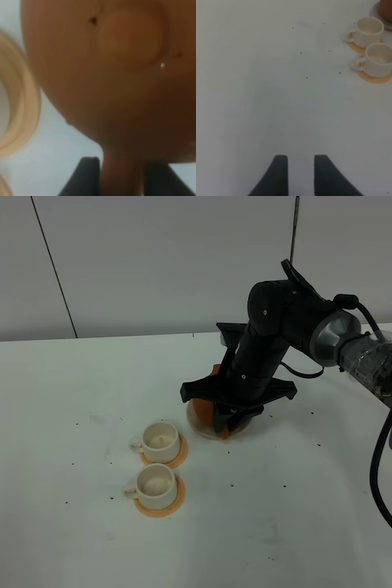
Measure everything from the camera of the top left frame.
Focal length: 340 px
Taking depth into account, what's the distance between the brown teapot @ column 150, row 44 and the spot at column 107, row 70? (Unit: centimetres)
approximately 1.5cm
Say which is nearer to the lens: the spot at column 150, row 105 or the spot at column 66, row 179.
the spot at column 150, row 105
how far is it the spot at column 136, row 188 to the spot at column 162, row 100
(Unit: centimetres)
approximately 2.8cm
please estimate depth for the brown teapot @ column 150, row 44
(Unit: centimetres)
approximately 9.6cm
